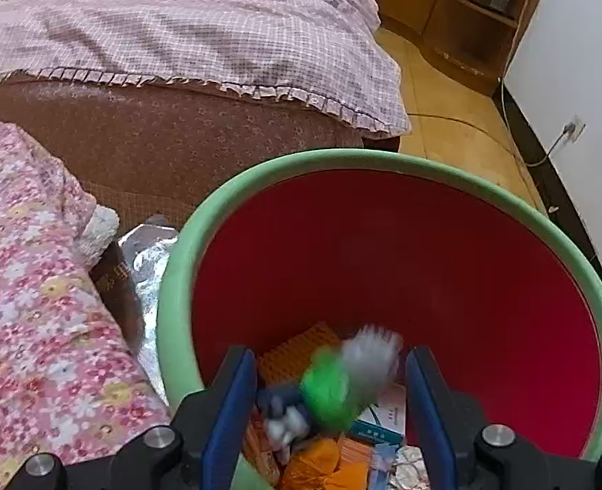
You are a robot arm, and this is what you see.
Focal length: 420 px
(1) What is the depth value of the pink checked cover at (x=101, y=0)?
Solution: Approx. 0.638 m.
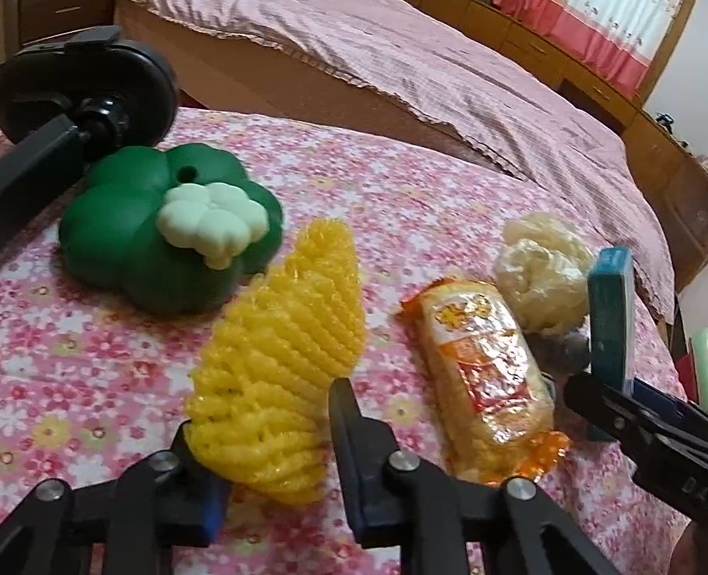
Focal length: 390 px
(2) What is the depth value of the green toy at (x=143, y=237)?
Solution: Approx. 0.119 m.
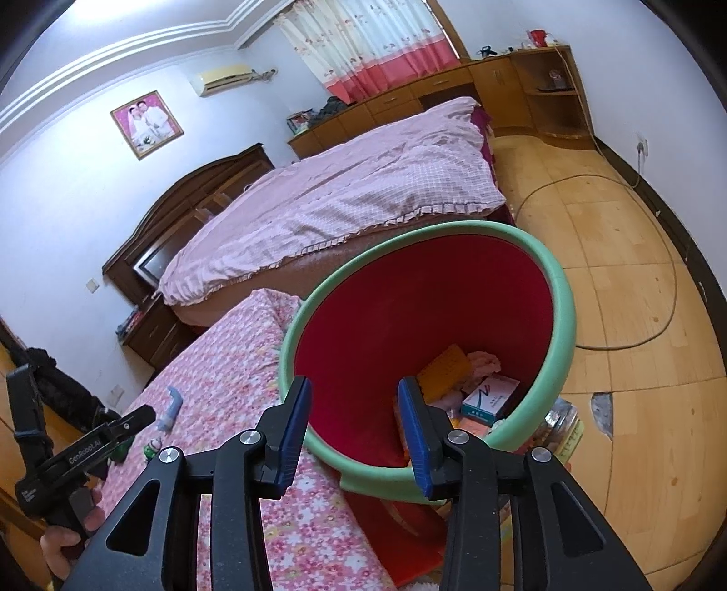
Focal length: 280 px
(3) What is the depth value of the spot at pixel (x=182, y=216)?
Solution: Approx. 1.964 m.
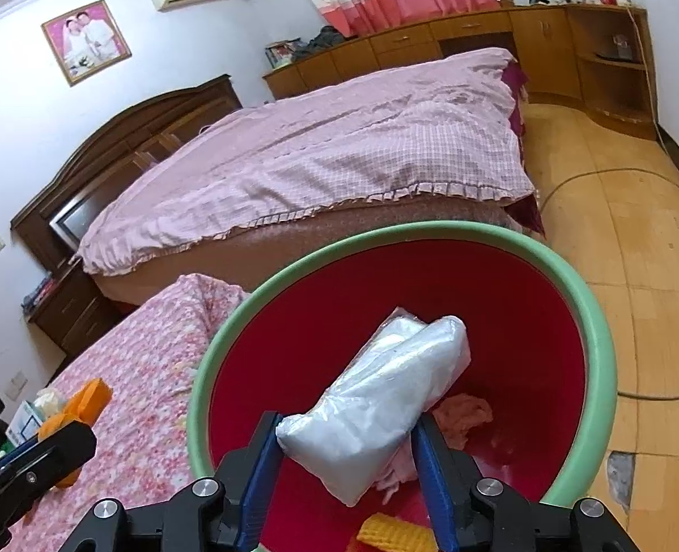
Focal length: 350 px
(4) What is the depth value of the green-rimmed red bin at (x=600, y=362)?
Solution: Approx. 0.111 m.
